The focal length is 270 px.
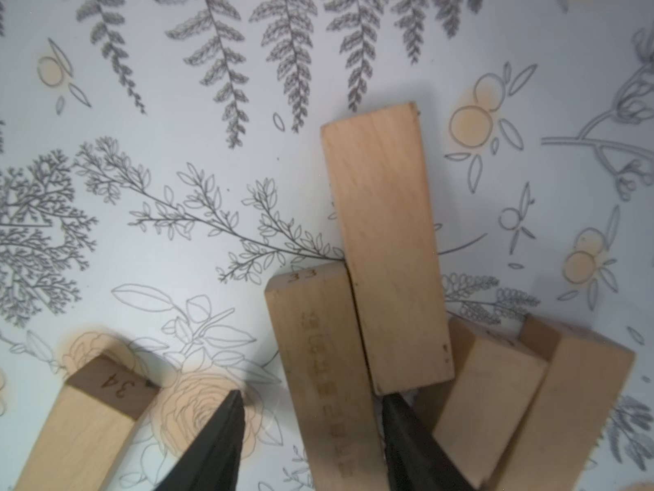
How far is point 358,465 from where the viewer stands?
0.094 m

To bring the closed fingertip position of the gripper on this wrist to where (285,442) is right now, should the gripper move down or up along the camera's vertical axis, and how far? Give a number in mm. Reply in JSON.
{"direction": "down", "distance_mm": 20}

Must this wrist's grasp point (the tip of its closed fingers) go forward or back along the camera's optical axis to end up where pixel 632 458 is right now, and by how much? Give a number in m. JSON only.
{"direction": "forward", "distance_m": 0.021}

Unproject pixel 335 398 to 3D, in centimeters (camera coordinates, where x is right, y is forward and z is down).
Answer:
(0.3, 8.9, 4.6)

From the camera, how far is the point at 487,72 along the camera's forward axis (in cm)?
8.7

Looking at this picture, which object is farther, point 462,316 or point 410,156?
point 462,316

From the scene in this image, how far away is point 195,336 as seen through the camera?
0.095m

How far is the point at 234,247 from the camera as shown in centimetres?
9.1

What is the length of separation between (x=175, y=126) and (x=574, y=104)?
0.407 feet

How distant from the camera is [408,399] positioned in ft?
0.347

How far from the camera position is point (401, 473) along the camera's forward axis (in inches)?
3.33

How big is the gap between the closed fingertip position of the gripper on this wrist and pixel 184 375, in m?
0.047

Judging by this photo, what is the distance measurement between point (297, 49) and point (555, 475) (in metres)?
0.154

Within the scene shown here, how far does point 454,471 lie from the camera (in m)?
0.065

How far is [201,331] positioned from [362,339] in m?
0.056

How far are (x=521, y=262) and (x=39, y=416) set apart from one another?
7.26 inches

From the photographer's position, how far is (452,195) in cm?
9.3

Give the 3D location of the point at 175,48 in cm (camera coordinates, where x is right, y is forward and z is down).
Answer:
(-4.6, 8.0, -5.5)

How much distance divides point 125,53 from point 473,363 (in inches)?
5.51

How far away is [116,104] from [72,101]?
14 millimetres

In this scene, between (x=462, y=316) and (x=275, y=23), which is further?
(x=462, y=316)

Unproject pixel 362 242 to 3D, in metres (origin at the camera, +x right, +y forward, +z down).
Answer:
(0.010, 0.081, -0.001)

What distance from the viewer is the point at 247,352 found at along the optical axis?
0.098 metres

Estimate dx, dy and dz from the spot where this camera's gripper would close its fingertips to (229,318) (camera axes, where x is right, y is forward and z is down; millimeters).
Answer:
(-29, 0, -27)
